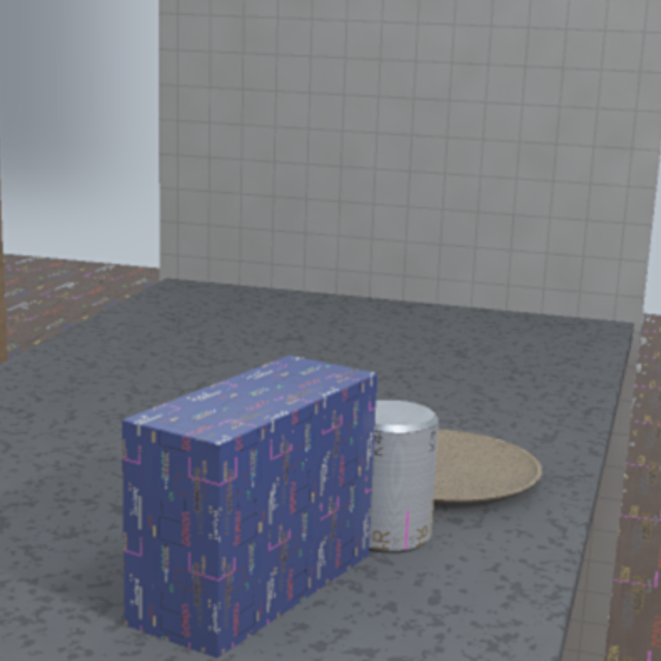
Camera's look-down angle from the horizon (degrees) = 15
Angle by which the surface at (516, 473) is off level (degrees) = 19
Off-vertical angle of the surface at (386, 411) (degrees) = 90
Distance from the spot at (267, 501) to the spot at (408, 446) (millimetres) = 170
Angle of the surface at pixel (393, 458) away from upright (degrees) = 0
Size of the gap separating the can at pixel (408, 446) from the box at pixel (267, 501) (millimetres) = 7
